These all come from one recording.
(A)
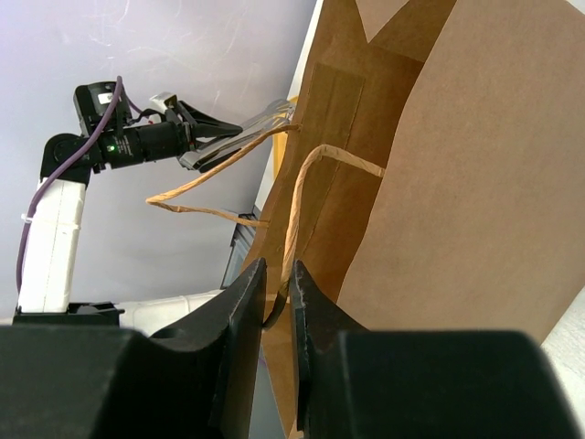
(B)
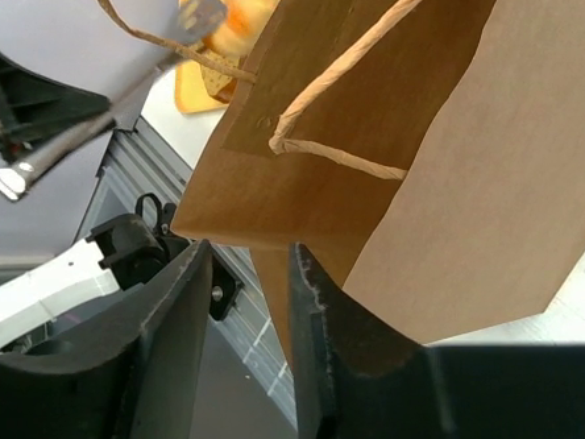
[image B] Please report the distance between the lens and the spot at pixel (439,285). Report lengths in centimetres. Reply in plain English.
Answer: 25.7cm, roughly.
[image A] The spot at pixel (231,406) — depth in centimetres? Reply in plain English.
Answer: 6.7cm.
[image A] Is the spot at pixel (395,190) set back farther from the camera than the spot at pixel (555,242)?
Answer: no
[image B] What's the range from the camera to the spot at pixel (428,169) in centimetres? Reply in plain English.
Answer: It's about 19.2cm away.
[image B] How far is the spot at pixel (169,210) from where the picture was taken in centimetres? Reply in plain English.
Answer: It's about 77.9cm away.
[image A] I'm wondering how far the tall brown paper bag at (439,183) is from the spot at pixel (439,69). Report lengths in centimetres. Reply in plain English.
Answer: Estimated: 4.9cm.
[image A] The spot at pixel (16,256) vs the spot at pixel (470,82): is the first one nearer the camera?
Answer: no
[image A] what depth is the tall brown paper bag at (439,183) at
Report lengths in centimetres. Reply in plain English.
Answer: The tall brown paper bag at (439,183) sits about 16.2cm away.
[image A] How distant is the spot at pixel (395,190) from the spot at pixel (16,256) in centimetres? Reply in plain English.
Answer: 80.9cm
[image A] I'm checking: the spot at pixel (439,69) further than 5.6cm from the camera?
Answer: yes
